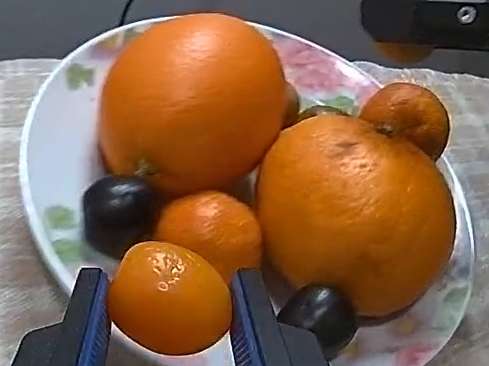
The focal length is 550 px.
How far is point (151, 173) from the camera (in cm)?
17.6
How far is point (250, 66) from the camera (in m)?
0.182
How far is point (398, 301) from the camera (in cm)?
15.8
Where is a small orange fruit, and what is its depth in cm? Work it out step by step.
Pixel: (168, 301)
Edges: (145, 347), (196, 255)
Size in the image = sqrt((196 - 145)^2 + (347 - 255)^2) = 105 px
Physical size ≈ 2.3 cm
Distance = focal length * physical size / size in the image = 550 * 2.3 / 105 = 12.0 cm
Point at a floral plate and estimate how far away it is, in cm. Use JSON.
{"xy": [59, 161], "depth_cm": 18.5}
